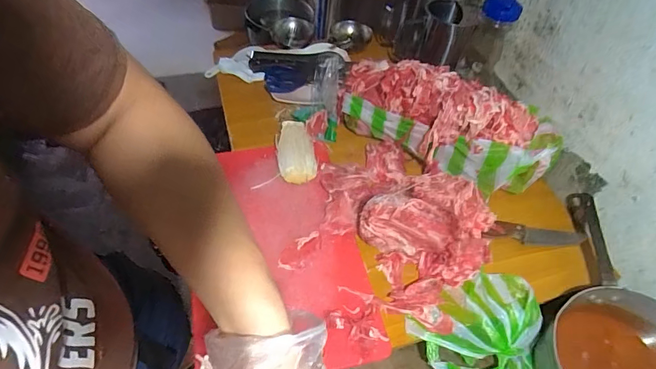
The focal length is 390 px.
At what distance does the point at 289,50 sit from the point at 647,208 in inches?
30.37

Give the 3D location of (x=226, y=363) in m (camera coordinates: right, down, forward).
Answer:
(-0.065, 0.115, 0.250)

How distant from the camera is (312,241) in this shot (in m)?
0.66

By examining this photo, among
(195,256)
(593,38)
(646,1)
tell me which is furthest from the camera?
(593,38)

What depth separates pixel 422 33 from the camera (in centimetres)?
95.5

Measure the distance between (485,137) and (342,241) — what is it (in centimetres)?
31.2

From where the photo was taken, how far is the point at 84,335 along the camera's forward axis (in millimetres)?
301

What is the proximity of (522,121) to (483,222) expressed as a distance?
0.20 m

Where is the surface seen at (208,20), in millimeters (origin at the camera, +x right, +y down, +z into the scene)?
(-734, -1005, 2381)

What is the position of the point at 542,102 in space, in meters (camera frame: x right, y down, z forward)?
(0.433, -0.166, 0.781)

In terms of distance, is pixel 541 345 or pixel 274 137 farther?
pixel 274 137

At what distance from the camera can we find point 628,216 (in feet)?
2.15

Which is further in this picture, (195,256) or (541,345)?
(541,345)

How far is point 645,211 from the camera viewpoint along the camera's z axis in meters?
0.62

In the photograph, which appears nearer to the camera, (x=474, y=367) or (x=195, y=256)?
(x=195, y=256)

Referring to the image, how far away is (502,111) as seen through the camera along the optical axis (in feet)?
2.21

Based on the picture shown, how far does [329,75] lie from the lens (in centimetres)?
84.3

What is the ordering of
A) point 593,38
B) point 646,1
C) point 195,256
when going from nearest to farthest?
point 195,256 < point 646,1 < point 593,38

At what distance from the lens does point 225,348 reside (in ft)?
0.84

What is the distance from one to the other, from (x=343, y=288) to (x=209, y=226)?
0.36m

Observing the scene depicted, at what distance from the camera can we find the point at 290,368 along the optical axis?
0.792 feet

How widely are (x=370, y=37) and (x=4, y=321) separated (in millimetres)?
989

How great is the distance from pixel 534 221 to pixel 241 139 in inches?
23.80
